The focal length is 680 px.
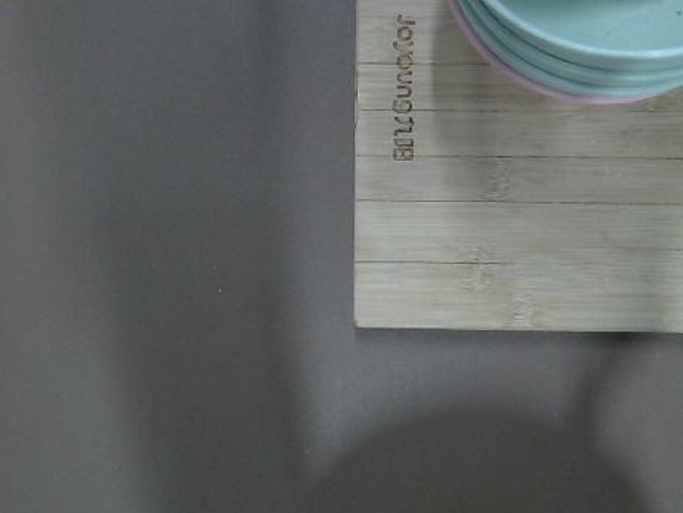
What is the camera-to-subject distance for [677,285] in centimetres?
33.7

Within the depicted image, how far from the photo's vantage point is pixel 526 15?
264mm

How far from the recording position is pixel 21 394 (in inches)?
14.61

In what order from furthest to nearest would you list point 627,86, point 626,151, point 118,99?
1. point 118,99
2. point 626,151
3. point 627,86

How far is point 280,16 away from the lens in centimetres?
34.4

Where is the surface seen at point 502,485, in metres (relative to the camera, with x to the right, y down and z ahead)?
(0.085, 0.120, 0.360)

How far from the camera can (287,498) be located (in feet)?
1.207

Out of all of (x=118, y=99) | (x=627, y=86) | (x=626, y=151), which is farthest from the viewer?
(x=118, y=99)

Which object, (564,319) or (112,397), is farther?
(112,397)

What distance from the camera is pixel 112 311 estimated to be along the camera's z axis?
36.4cm

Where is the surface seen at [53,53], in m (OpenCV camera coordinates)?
(-0.150, -0.105, 0.353)

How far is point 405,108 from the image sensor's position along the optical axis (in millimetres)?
335

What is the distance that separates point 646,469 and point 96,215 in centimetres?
31.6

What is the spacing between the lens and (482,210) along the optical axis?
1.107 feet

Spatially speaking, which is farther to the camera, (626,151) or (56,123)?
(56,123)

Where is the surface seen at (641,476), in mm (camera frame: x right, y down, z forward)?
(156, 114, 356)

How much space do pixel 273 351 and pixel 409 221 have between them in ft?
0.326

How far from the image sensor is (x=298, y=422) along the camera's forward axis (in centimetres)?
36.4

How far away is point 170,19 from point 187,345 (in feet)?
0.556

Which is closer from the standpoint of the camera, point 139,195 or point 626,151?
point 626,151

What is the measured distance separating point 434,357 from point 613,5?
0.611 feet

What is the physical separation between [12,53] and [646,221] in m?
0.335

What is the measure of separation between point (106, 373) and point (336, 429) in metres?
0.126
